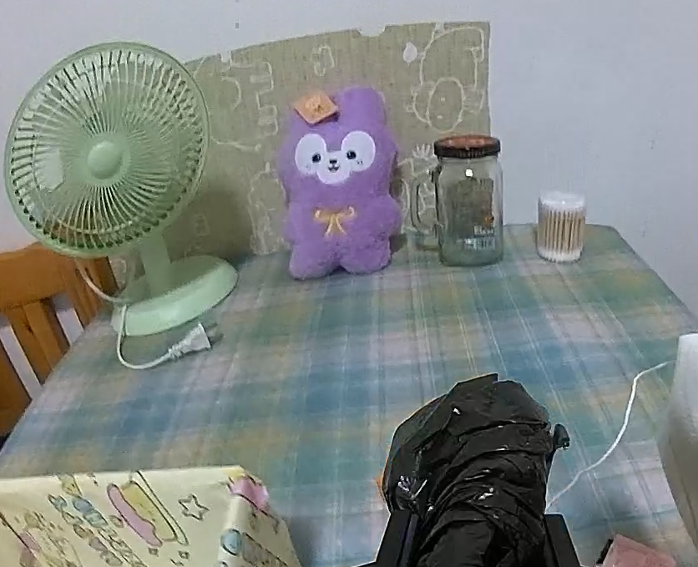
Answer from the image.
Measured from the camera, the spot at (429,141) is 25 in away.
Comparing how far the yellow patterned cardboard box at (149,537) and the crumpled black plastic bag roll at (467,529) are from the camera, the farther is the yellow patterned cardboard box.
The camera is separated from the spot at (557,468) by 11 in.
